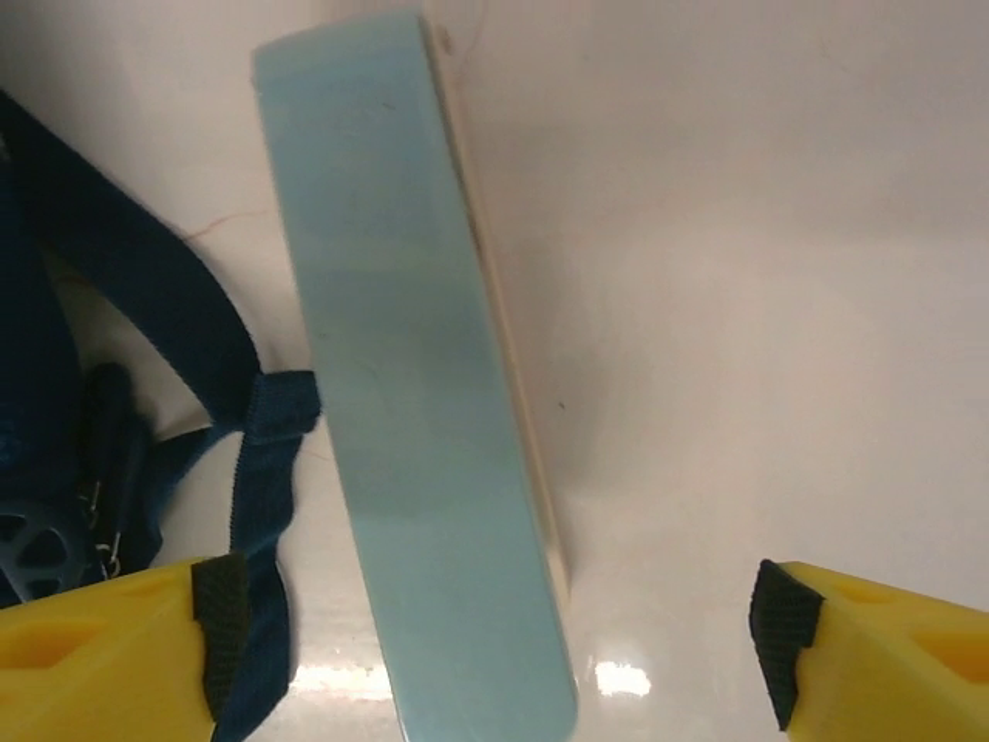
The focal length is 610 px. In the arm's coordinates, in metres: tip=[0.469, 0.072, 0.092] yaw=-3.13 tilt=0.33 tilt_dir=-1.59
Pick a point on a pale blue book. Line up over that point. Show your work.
Pale blue book: at (418, 402)
Where the gripper would land: (499, 539)
Gap right in the image ≈ -0.015 m
Gap up in the image ≈ 0.025 m
Image right, in the arm's axes = (cos(yaw), sin(yaw)) = (cos(-3.13), sin(-3.13)) = (-1.000, -0.012)
Image up, in the arm's axes = (-sin(yaw), cos(yaw)) = (0.012, -1.000)
Move = gap right × image right + gap up × image up = -0.015 × (-1.000, -0.012) + 0.025 × (0.012, -1.000) = (0.015, -0.025) m
Target = tip + move = (0.469, 0.072) + (0.015, -0.025) = (0.484, 0.047) m
Length of the move = √(0.015² + (-0.025)²) = 0.029 m
Lined up before the move (within 0.02 m)? 0.029 ≥ 0.02, so no
